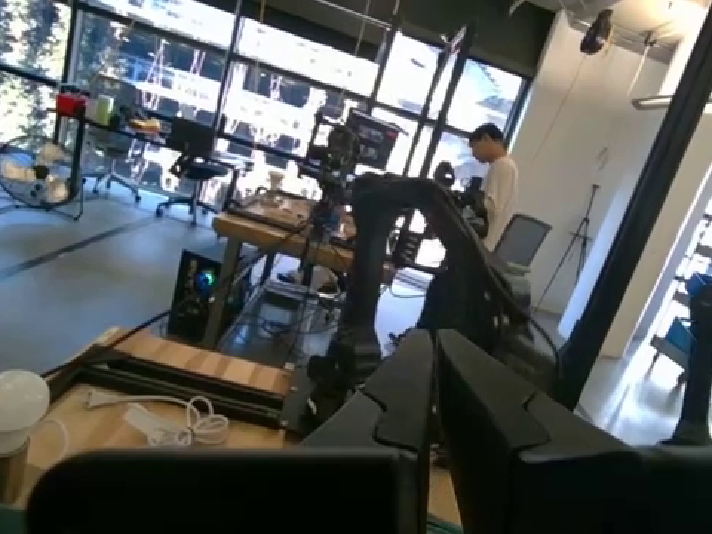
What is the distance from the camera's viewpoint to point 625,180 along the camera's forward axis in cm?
410.8

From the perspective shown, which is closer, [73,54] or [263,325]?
[263,325]

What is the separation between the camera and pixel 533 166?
4198 millimetres

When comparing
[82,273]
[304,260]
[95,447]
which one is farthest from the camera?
[82,273]

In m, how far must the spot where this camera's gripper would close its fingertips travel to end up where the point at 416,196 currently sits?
0.54

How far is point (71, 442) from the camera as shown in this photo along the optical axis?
0.61 metres

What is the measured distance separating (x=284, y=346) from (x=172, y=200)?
8.272 ft

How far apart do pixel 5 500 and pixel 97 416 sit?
18.4cm

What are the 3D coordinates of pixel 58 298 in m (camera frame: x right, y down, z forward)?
(-1.585, 0.172, 2.677)

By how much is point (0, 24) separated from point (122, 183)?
5.041ft

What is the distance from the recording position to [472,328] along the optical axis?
0.56m

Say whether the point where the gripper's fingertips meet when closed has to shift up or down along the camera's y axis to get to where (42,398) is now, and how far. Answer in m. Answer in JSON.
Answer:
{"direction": "down", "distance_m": 0.106}

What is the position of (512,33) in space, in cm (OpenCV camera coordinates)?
(137.7, -205.2, 412.3)

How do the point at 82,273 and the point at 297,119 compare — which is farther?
the point at 297,119

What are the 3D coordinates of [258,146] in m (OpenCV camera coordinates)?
(-0.817, -1.028, 4.171)

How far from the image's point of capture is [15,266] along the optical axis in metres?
2.90

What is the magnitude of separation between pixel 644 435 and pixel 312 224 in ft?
8.28

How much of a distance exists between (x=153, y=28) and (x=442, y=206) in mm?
4390

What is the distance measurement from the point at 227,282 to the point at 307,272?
3.629 ft

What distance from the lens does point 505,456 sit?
0.06 m

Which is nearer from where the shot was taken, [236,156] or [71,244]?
[71,244]

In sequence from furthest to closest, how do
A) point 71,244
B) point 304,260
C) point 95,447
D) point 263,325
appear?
point 71,244
point 263,325
point 304,260
point 95,447

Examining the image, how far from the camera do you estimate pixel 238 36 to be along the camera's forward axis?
162.39 inches

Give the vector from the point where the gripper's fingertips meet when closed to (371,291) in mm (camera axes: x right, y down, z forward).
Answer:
(6, 16, 609)

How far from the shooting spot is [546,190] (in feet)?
13.88

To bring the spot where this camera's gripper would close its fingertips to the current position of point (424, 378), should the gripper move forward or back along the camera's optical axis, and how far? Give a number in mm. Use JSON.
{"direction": "back", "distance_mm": 29}

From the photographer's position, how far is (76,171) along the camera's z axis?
3977 mm
